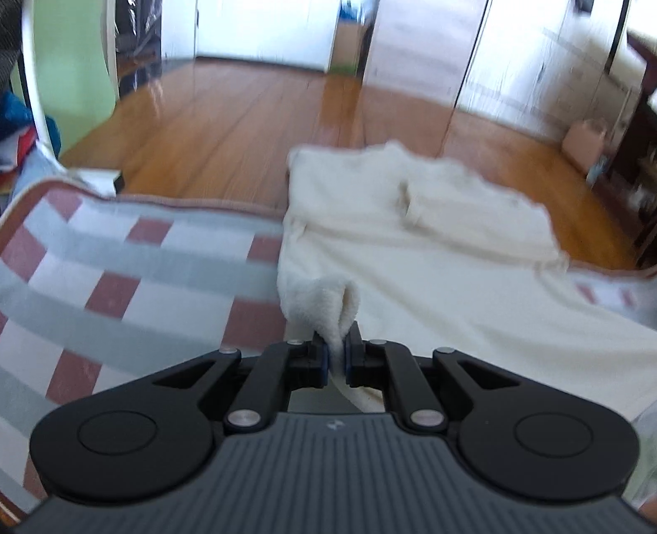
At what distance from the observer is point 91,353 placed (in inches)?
10.90

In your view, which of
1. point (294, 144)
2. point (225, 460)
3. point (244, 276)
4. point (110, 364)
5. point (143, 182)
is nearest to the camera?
point (225, 460)

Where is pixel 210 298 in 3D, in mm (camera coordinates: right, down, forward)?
(-144, 38, 362)

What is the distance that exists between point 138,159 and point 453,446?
2.434ft

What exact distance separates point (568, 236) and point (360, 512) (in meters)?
0.87

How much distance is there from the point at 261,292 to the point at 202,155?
39.9cm

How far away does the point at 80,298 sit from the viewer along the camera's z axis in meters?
0.32

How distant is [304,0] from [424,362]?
1594 millimetres

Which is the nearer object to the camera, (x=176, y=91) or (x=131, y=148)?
(x=131, y=148)

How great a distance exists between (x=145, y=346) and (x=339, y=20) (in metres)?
1.49

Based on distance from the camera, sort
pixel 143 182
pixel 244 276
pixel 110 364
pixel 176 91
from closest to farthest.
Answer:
1. pixel 110 364
2. pixel 244 276
3. pixel 143 182
4. pixel 176 91

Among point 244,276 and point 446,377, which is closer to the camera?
point 446,377

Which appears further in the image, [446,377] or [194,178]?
[194,178]

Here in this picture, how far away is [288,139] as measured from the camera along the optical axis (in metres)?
0.69

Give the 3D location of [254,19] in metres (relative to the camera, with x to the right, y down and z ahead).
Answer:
(-0.374, -1.219, 1.156)

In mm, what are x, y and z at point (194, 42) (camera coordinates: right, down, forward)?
(-746, -1237, 1284)

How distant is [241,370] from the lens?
0.09 meters

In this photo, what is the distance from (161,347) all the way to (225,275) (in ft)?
0.42

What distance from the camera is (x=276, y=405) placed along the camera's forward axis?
72 millimetres

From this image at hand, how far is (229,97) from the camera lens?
2.879 ft

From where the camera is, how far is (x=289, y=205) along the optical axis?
49.8cm

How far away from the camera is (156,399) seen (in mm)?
64

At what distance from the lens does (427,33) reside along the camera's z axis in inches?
40.66
